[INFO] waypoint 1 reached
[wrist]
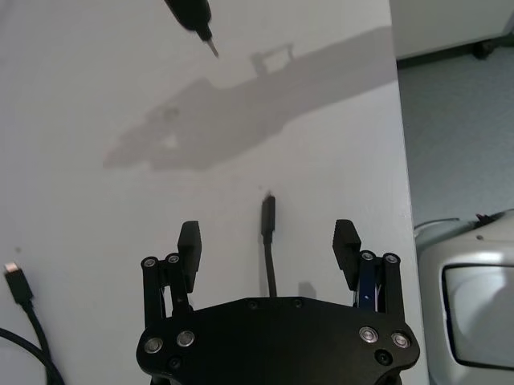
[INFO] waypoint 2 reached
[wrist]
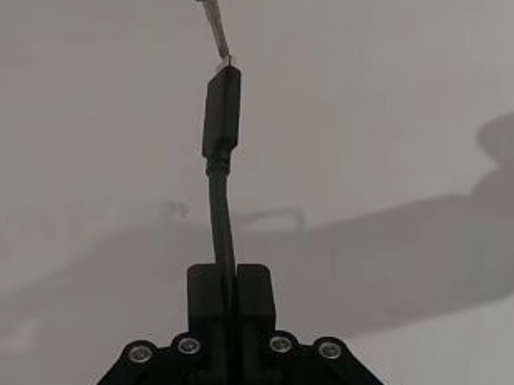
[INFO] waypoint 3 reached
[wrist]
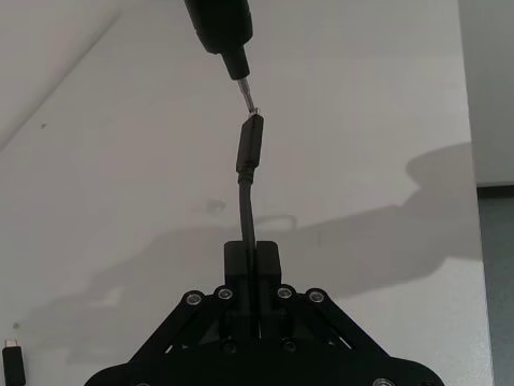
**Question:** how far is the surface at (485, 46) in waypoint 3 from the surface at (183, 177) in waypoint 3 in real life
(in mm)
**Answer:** ~815 millimeters

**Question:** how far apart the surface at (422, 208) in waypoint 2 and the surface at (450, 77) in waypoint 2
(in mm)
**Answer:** ~107 millimeters

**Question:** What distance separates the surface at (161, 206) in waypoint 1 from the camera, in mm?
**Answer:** ~257 millimeters

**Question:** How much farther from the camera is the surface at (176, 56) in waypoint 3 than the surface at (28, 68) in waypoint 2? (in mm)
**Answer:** 101 millimeters

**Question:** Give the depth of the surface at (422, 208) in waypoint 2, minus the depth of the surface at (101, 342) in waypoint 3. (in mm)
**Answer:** 50 millimeters

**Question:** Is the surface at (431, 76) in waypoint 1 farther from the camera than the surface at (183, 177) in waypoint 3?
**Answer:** yes

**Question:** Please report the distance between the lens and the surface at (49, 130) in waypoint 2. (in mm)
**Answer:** ~400 millimeters

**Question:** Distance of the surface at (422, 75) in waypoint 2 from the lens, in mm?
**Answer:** ~387 millimeters

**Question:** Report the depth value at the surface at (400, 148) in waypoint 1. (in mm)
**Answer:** ~221 millimeters

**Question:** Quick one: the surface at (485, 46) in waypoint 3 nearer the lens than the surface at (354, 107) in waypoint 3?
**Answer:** no

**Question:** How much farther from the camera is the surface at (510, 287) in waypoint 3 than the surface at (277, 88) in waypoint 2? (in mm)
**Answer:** 631 millimeters

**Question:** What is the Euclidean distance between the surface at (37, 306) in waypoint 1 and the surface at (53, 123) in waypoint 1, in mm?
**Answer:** ~195 millimeters

